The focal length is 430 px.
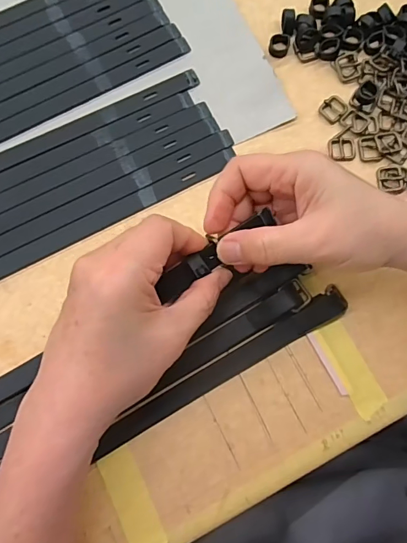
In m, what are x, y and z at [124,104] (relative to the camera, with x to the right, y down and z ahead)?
(-0.067, -0.141, 0.356)

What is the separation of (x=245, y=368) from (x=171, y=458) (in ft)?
0.261

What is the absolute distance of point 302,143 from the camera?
1.157 ft

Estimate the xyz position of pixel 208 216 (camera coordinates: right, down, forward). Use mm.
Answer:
(3, -35, 269)

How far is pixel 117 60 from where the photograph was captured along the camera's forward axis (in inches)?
14.23

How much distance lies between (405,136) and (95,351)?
299mm

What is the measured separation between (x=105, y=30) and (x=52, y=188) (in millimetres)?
149

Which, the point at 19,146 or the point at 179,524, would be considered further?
the point at 19,146

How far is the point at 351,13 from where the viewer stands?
0.353 meters

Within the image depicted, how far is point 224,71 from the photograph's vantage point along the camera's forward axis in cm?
36.1

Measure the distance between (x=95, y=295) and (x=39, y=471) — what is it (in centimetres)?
9.2

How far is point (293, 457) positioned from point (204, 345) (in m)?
0.099

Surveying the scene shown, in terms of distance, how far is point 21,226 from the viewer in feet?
1.141

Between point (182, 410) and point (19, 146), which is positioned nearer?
point (182, 410)

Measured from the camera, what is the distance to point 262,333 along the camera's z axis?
1.058 ft

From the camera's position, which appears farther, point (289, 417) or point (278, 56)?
point (278, 56)

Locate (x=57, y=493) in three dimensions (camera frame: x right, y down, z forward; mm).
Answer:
(-76, 115, 243)

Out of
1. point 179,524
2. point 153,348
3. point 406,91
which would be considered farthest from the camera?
point 406,91

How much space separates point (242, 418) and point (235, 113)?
0.241m

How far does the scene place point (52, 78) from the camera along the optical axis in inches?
14.25

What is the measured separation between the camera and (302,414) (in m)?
0.319

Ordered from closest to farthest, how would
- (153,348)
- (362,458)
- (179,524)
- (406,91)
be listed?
(153,348)
(179,524)
(406,91)
(362,458)
